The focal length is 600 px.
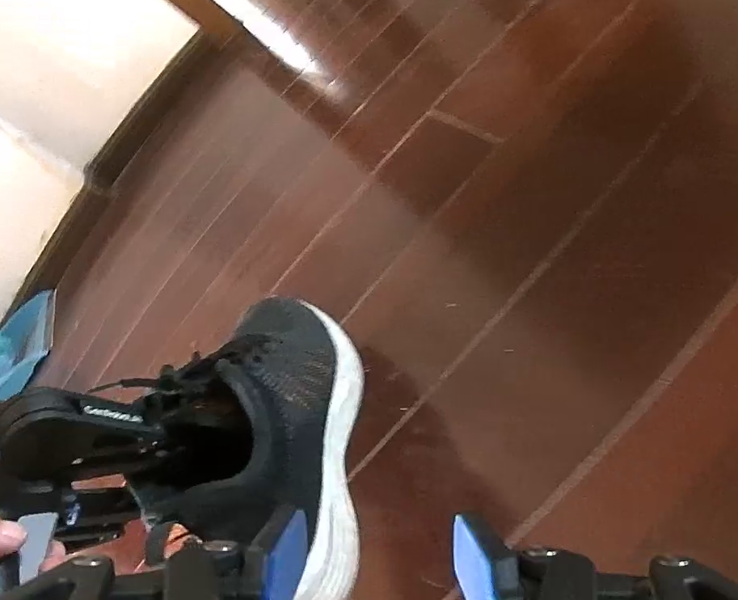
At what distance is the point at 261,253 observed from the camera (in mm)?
637

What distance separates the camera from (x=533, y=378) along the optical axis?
0.351 metres

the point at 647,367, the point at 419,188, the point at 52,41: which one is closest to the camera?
the point at 647,367

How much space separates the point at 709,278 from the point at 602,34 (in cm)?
26.1

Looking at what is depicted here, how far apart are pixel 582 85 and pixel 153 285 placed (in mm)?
605

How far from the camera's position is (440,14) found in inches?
25.78

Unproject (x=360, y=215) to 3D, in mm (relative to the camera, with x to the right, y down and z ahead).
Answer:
(-8, -77, 550)

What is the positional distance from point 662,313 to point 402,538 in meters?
0.206

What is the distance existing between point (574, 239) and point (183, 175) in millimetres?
722

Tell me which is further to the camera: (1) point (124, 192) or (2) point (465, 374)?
(1) point (124, 192)

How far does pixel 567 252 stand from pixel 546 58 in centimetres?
21.3

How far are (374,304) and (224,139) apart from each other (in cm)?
53.9

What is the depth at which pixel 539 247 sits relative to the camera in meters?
0.393

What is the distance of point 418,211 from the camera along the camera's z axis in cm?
49.5

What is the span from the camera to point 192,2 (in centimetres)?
111.7

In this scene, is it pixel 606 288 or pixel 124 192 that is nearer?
pixel 606 288

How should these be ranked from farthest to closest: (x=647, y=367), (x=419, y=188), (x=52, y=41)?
(x=52, y=41) → (x=419, y=188) → (x=647, y=367)

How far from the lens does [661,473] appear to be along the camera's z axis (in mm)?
276

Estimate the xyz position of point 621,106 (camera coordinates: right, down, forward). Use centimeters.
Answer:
(18.2, -14.7, 40.4)

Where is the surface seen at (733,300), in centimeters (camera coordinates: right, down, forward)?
(19.7, -0.6, 28.8)

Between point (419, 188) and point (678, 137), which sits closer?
point (678, 137)

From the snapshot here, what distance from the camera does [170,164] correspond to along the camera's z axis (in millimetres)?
1007

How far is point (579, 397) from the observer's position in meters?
0.326
